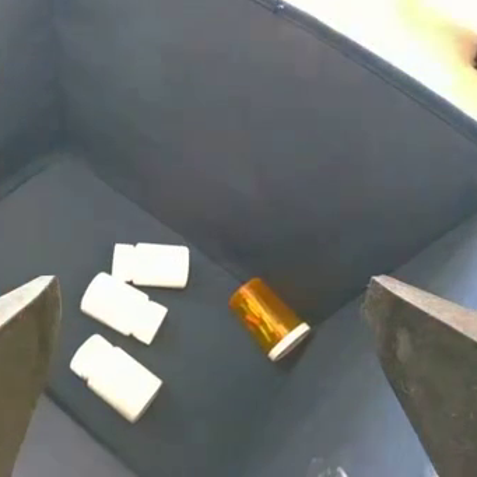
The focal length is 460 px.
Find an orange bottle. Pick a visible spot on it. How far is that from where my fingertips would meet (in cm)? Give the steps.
Where the fingertips would meet: pixel (226, 302), depth: about 10.9 cm
Orange bottle: pixel (267, 316), depth: about 41.5 cm
Ahead = object depth - fingertip depth = 41.5 - 10.9 = 30.6 cm
Right of the fingertips: about 6.7 cm
Down from the fingertips: about 6.5 cm
Total distance = sqrt(ahead^2 + right^2 + down^2) = sqrt(30.6^2 + 6.7^2 + 6.5^2) = 32.0 cm
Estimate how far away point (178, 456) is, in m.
0.369
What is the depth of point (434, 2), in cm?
233.8
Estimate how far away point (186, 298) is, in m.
0.442
